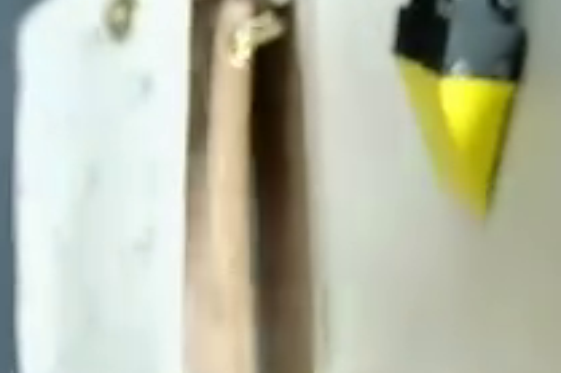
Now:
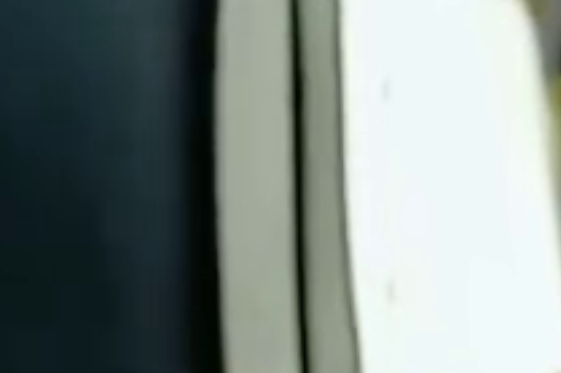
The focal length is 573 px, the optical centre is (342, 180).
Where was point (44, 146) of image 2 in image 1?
out of view
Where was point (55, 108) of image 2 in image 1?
out of view
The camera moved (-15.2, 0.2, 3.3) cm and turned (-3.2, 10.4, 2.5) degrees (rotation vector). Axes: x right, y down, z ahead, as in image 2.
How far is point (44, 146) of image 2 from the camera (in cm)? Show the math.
Match in image 1: out of view, so can't triangulate
Estimated depth: about 12.2 cm
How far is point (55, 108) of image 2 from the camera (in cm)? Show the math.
Match in image 1: out of view, so can't triangulate
Estimated depth: about 12.5 cm
